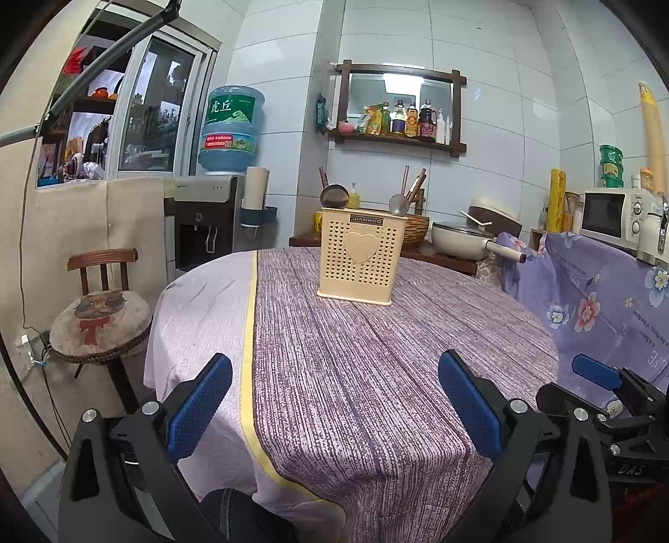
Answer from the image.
Prompt: Tell me how far into the scene point (243, 145) sits, measured from the camera.
(A) 1484 mm
(B) 889 mm
Response: B

Prompt: How much more depth does point (324, 246) have than point (306, 364)?
(A) 97 mm
(B) 163 mm
(C) 274 mm
(D) 58 mm
Response: B

Prompt: What's the range from the camera to point (205, 93)?
(A) 4596 mm
(B) 894 mm
(C) 2663 mm
(D) 1543 mm
Response: B

